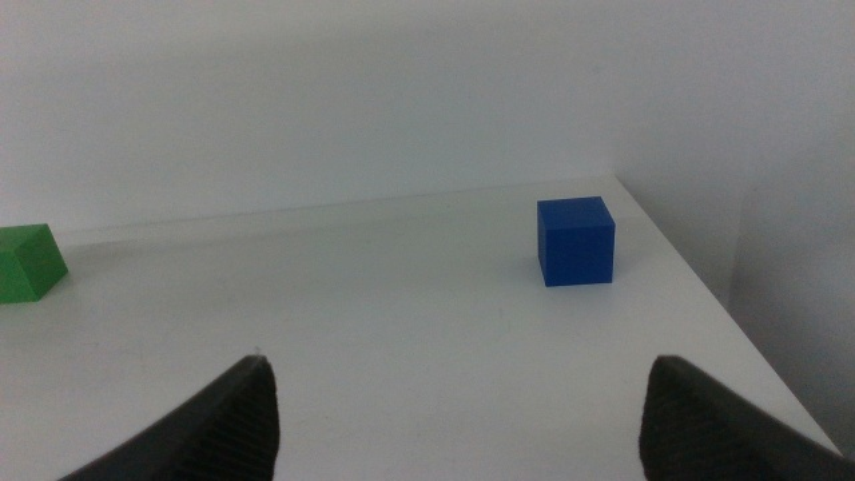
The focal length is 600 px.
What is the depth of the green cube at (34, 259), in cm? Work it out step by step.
Real size ≈ 6.9 cm
Edges: (34, 225), (34, 301)
Apparent size = 301 - 225 = 76 px
Depth = focal length * real size / apparent size = 600 * 6.9 / 76 = 54.5 cm
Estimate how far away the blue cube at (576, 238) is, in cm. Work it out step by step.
Real size ≈ 6.7 cm
Edges: (573, 198), (580, 283)
Apparent size = sqrt((580 - 573)^2 + (283 - 198)^2) = 85 px
Depth = focal length * real size / apparent size = 600 * 6.7 / 85 = 47.3 cm
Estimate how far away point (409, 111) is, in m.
0.60
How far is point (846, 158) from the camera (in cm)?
49.6
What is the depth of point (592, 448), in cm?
32.4
